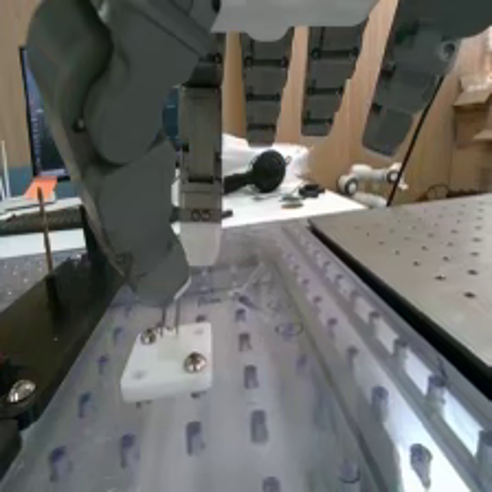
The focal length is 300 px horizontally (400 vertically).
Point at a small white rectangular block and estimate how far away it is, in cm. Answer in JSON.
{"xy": [143, 378], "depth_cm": 13.2}
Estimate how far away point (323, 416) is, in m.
0.116
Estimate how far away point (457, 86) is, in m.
2.772
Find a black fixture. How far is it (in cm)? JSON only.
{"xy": [82, 319], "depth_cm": 18.3}
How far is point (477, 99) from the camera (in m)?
2.540
